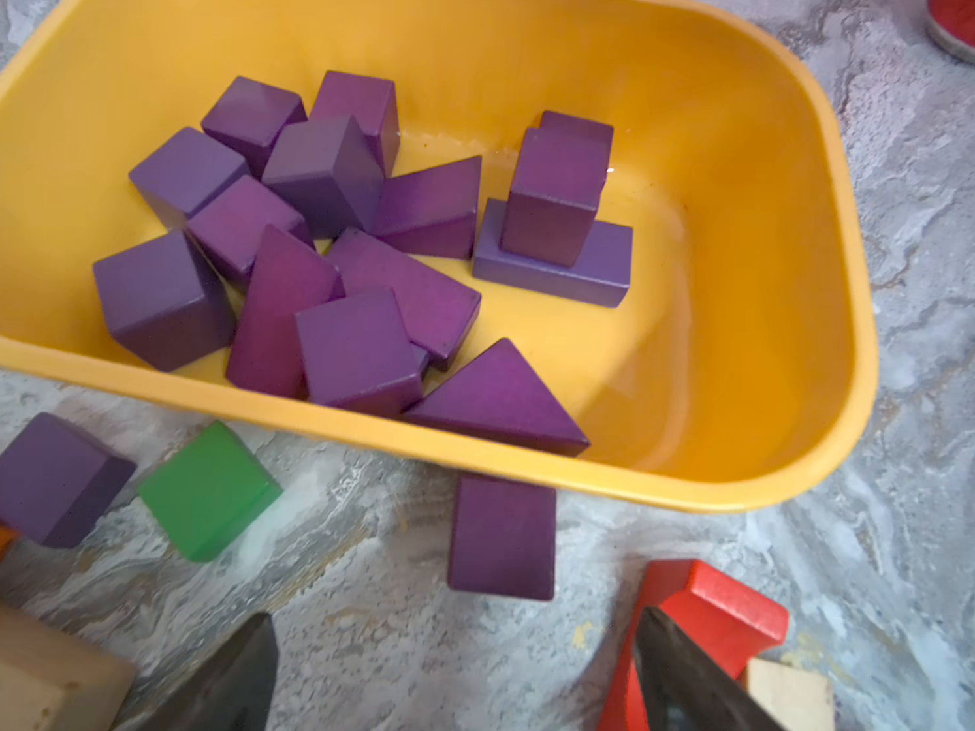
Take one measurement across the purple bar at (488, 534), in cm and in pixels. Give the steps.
True span: about 2.9 cm
Edges: (452, 530), (555, 543)
Span in pixels = sqrt((555 - 452)^2 + (543 - 530)^2) = 104 px
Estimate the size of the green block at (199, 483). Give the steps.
True span: about 3.1 cm
Edges: (175, 454), (241, 532)
Span in pixels = sqrt((241 - 175)^2 + (532 - 454)^2) = 102 px
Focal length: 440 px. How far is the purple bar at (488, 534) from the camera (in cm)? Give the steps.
Depth = focal length * true span / span in pixels = 440 * 2.9 / 104 = 12.3 cm
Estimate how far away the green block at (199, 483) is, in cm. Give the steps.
Depth = focal length * true span / span in pixels = 440 * 3.1 / 102 = 13.4 cm
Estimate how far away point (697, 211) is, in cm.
18.6
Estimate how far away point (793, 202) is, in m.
0.14
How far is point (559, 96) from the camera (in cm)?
18.2
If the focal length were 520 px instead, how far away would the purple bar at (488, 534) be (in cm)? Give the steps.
Depth = focal length * true span / span in pixels = 520 * 2.9 / 104 = 14.5 cm
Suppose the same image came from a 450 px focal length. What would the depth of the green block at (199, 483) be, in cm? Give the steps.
Depth = focal length * true span / span in pixels = 450 * 3.1 / 102 = 13.7 cm
